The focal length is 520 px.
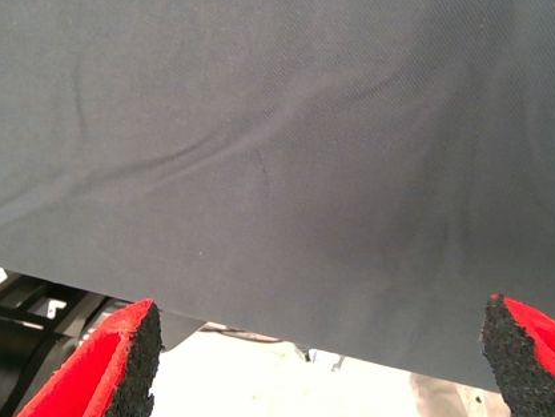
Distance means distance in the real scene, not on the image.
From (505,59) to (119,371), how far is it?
167 millimetres

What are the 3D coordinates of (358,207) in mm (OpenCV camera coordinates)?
(34, -1, 214)

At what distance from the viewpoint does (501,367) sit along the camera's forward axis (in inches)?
3.66

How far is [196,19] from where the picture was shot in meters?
0.18

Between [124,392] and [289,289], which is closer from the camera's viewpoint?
[124,392]

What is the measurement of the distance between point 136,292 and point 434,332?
0.14 meters

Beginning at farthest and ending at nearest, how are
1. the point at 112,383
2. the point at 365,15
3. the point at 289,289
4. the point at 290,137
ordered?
the point at 289,289 > the point at 290,137 > the point at 365,15 > the point at 112,383

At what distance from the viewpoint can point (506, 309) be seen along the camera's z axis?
0.302 ft

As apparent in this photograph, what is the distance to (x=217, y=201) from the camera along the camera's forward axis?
21.9 cm

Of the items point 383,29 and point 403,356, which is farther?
point 403,356

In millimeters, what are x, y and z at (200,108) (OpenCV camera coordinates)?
(-30, -39, 200)

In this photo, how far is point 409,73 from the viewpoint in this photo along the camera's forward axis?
0.19 metres

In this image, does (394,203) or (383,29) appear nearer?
(383,29)

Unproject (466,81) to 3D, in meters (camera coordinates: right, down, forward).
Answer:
(0.069, -0.046, 0.186)

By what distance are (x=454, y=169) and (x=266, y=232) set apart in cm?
8.2

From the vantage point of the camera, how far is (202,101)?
0.20 meters

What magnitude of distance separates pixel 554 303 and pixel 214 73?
175 millimetres

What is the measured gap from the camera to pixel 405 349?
0.806 feet

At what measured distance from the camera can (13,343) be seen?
0.51 m

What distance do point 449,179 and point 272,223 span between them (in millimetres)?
75

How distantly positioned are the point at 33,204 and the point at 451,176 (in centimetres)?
17.9

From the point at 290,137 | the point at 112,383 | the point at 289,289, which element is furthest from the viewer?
the point at 289,289

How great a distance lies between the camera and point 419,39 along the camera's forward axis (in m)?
0.18
